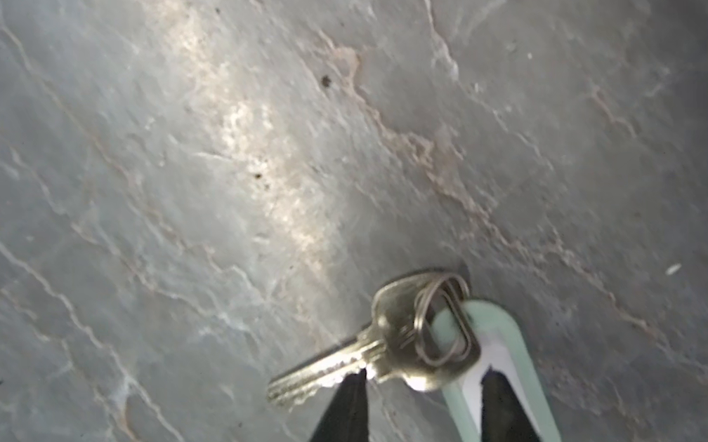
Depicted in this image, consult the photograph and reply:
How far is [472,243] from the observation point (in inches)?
4.14

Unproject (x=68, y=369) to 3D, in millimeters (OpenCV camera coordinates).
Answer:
(-68, 32, 135)

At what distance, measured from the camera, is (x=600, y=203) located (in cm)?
9.7

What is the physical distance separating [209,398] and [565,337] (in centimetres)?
8.7

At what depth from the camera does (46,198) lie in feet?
0.392

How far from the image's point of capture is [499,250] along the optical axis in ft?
0.343

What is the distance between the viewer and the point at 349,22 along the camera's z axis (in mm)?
93

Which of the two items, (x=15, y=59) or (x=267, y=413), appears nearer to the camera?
(x=15, y=59)

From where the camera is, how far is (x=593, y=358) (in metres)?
0.110

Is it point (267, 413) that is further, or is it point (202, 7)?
point (267, 413)

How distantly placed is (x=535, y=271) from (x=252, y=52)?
0.249ft

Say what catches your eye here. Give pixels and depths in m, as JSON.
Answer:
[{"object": "pale white tag", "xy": [515, 383], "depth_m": 0.114}, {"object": "keys", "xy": [383, 344], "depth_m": 0.116}]

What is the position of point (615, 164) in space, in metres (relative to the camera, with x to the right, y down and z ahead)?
(0.056, -0.011, 0.093)

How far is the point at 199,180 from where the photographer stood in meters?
0.111

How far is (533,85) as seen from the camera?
9.1 centimetres

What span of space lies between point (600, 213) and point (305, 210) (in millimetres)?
65

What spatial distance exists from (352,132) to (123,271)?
0.063 meters
